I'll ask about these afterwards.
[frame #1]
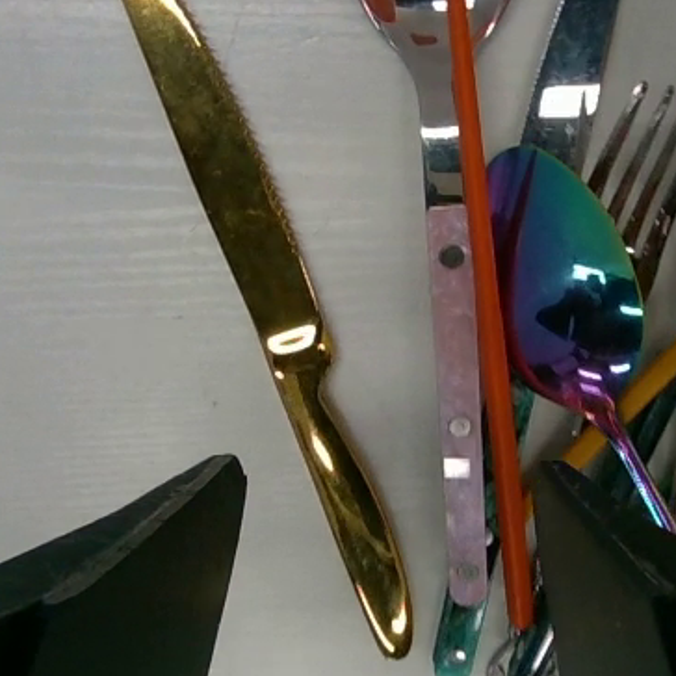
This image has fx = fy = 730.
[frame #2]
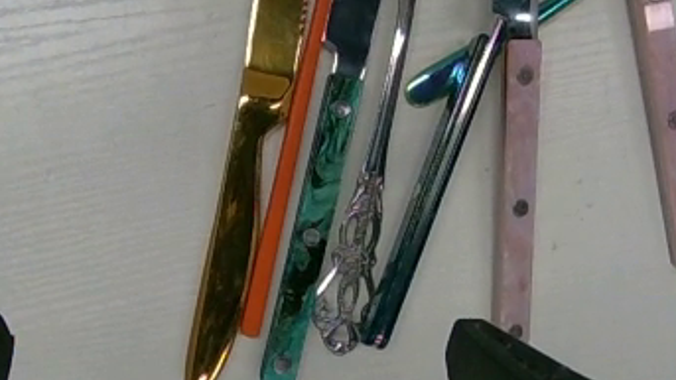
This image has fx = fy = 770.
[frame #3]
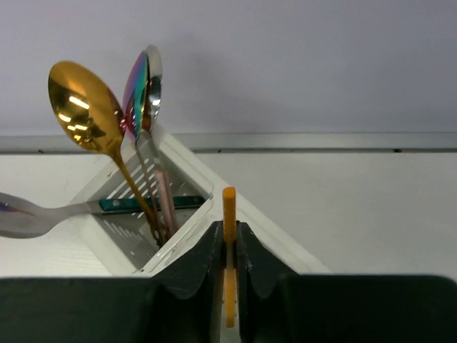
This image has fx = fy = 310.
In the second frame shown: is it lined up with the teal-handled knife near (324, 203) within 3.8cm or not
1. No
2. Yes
1
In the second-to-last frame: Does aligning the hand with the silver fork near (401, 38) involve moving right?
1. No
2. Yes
2
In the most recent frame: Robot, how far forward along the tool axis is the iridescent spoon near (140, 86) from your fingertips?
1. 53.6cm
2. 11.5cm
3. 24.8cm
2
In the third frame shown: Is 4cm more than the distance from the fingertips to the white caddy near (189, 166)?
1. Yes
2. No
2
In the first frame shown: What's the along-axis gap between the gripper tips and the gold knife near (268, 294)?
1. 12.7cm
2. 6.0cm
2
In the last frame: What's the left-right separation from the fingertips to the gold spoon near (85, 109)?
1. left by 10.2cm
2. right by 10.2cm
1
